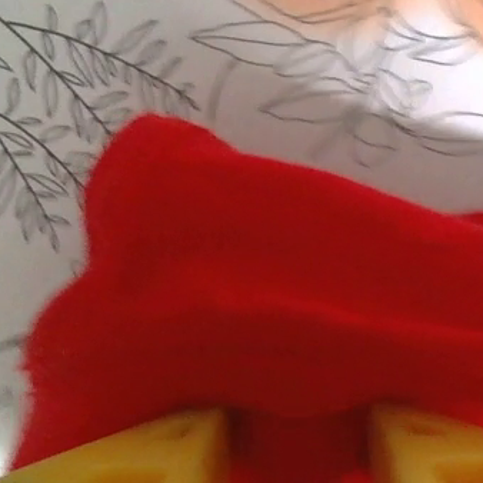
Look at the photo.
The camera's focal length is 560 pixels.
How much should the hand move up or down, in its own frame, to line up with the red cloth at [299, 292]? 0.8 inches up
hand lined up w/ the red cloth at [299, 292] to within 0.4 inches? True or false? False
